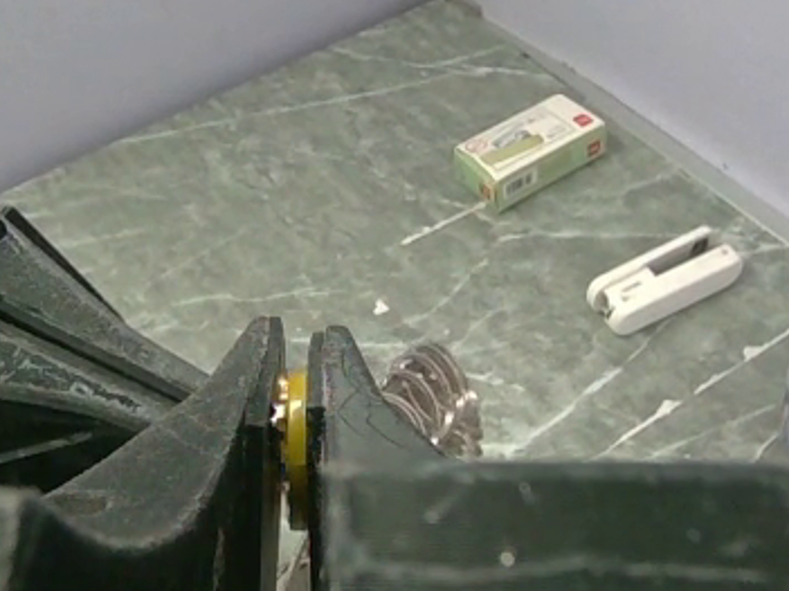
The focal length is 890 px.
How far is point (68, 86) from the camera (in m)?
0.810
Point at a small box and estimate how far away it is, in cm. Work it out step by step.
Location: (554, 138)
Opposite edges: (467, 185), (592, 115)
Span in the image = sqrt((592 - 467)**2 + (185 - 115)**2) = 143 px
Physical span ~ 11.7 cm
Depth = focal length * physical span / span in the image = 890 * 11.7 / 143 = 72.8 cm
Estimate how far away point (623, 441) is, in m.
0.547
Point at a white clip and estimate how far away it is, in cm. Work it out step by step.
Location: (684, 270)
Opposite edges: (600, 312), (731, 248)
Span in the image = sqrt((731 - 600)**2 + (312 - 248)**2) = 146 px
Physical span ~ 10.2 cm
Depth = focal length * physical span / span in the image = 890 * 10.2 / 146 = 62.2 cm
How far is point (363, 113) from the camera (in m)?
0.814
